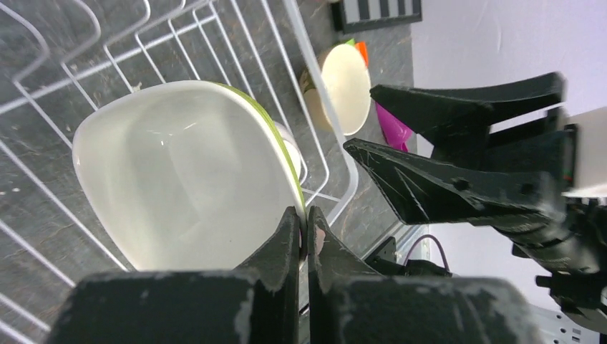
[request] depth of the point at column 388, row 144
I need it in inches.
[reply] 25.1 in
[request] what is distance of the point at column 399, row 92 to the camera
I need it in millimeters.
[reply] 234 mm
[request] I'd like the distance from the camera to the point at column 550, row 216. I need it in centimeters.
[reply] 16.5 cm
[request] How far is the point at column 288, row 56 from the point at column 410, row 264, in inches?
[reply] 16.4 in
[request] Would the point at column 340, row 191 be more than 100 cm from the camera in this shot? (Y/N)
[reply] N
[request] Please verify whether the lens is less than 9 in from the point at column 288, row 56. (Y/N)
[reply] N
